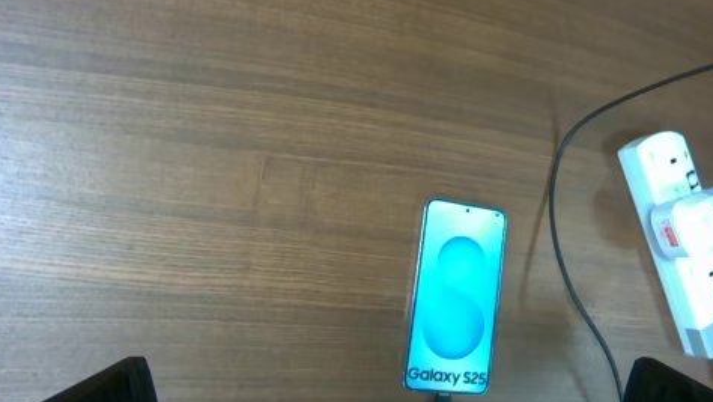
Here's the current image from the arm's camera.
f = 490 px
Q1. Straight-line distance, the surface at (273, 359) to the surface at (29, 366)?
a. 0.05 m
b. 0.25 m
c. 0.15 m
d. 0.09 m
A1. c. 0.15 m

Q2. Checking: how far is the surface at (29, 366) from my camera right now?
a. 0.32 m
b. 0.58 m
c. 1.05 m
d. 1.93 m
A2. a. 0.32 m

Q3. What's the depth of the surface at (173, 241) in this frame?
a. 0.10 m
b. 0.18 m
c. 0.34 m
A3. c. 0.34 m

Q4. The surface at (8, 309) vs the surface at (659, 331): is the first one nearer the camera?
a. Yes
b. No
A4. a. Yes

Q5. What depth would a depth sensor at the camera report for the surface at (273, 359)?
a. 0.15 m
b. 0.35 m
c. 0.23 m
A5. b. 0.35 m

